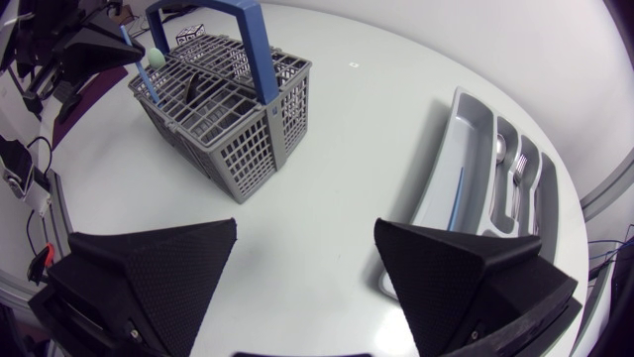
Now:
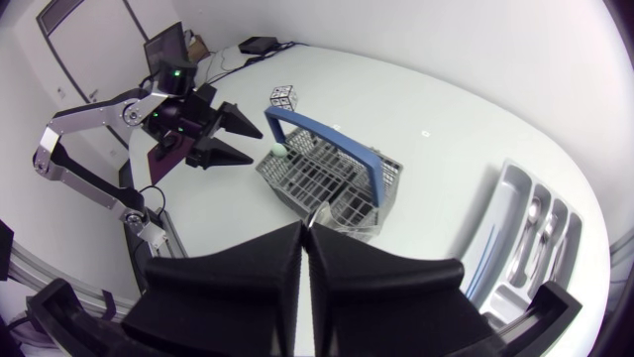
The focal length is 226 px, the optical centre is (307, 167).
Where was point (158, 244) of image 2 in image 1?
[44, 211]
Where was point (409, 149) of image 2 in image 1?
[333, 80]
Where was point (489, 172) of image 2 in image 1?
[436, 108]
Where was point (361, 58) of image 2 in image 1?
[285, 7]
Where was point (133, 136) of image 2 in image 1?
[46, 105]
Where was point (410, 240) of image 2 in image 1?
[340, 182]
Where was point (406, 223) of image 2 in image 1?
[332, 160]
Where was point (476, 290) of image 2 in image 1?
hidden
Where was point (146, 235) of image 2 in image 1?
[32, 202]
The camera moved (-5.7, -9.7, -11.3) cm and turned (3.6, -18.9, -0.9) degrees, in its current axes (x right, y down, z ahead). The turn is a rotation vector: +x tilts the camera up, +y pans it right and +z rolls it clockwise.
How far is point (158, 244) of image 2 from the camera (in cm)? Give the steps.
Match in image 1: (44, 211)
Lens distortion: too large to triangulate
Depth ≈ 45.4 cm
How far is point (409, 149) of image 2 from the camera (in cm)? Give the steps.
Match in image 1: (333, 80)
Lens distortion: too large to triangulate
Depth ≈ 48.9 cm
